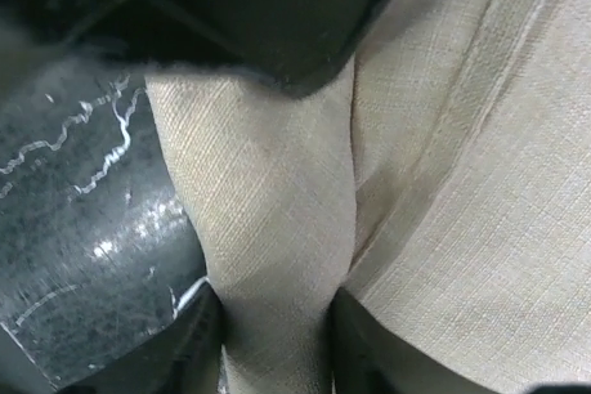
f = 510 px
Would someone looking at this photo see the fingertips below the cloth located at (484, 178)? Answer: yes
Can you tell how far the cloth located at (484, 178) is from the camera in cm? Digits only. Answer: 14.2
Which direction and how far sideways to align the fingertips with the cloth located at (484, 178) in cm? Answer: 5.9 to the right
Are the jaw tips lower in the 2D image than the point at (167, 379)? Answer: no
